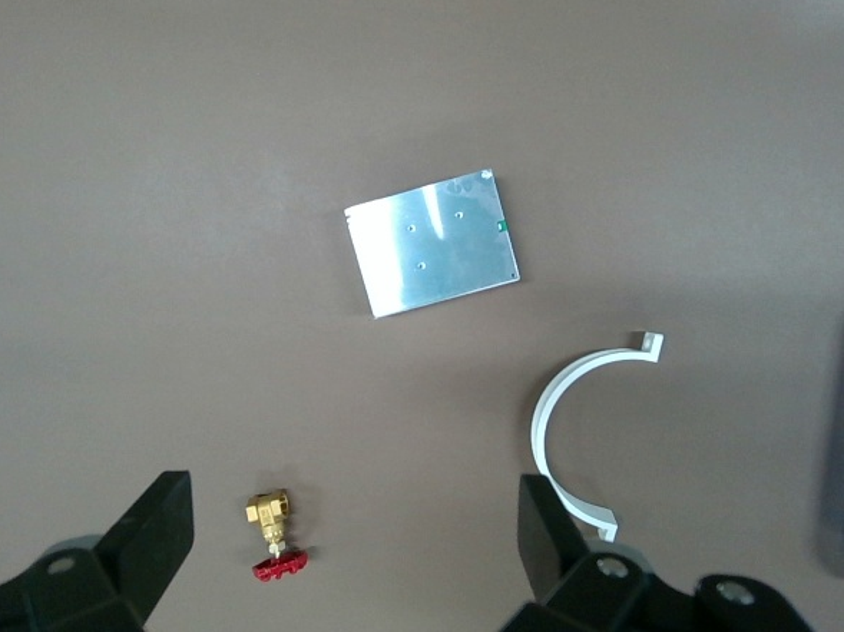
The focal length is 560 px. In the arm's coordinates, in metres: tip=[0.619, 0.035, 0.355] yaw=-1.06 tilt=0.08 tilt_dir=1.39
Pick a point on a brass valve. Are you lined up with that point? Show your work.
Brass valve: pixel (268, 509)
Spot straight below the gripper: (402, 344)
Error right in the picture ≈ -0.130 m
Error up in the picture ≈ -0.153 m
Picture right, in the arm's axes = (cos(yaw), sin(yaw)) = (cos(-1.06), sin(-1.06)) = (0.489, -0.872)
Picture up, in the arm's axes = (-sin(yaw), cos(yaw)) = (0.872, 0.489)
Move = error right × picture right + error up × picture up = -0.130 × (0.489, -0.872) + (-0.153) × (0.872, 0.489) = (-0.197, 0.039) m
New position = tip + move = (0.619, 0.035) + (-0.197, 0.039) = (0.422, 0.074) m
Distance to move = √((-0.197)² + 0.039²) = 0.201 m
Lined up (within 0.02 m)? 0.201 ≥ 0.02, so no
